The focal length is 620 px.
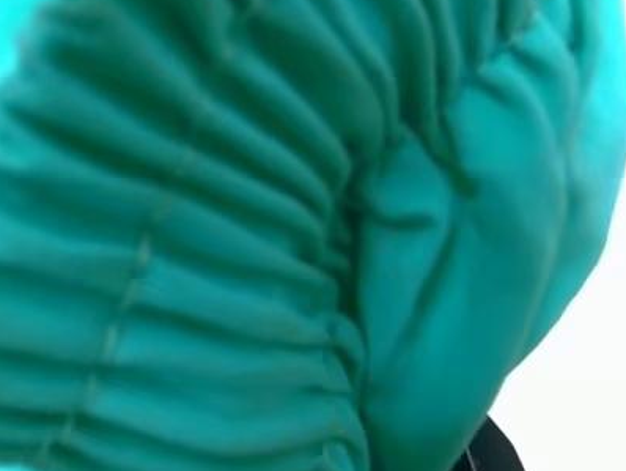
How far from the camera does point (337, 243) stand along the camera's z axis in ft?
0.208

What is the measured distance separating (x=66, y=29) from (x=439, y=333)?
0.153 ft

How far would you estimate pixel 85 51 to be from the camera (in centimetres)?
5.6

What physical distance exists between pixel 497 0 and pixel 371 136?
0.019 m

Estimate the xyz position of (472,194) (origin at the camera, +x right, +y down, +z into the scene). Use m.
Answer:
(0.016, -0.004, 0.066)

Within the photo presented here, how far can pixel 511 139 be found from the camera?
6.6 centimetres

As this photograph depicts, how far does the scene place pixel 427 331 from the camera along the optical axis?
6.5 cm

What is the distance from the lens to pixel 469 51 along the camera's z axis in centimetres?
6.5

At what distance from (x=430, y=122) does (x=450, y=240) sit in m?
0.012

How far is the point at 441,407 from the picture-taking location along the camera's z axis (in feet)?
0.210

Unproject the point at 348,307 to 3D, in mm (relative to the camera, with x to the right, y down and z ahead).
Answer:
(3, 7, 63)

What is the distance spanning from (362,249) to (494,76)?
23 millimetres

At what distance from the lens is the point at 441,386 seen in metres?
0.064

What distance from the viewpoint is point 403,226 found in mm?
65

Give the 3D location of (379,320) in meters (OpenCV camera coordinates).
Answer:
(0.007, 0.009, 0.064)

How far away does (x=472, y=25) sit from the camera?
0.064 meters

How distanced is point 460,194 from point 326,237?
0.049 ft
